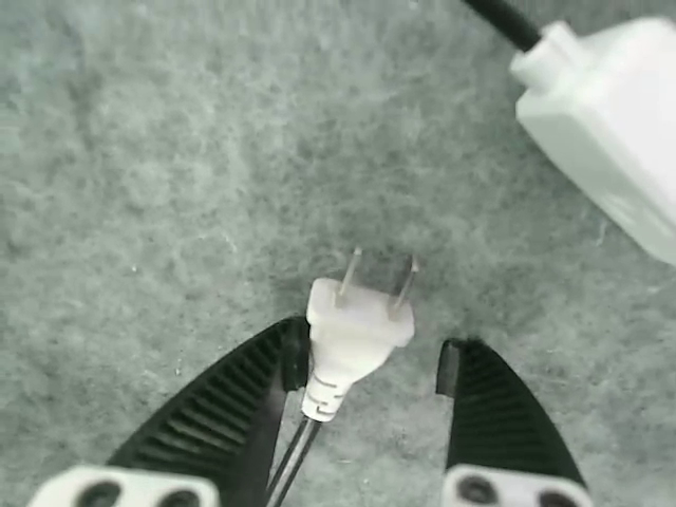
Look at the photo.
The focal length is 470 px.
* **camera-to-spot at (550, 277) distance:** 11.0 cm
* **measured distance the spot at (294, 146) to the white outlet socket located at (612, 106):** 5.9 cm
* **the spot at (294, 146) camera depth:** 10.2 cm
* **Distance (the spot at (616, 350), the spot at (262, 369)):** 8.5 cm
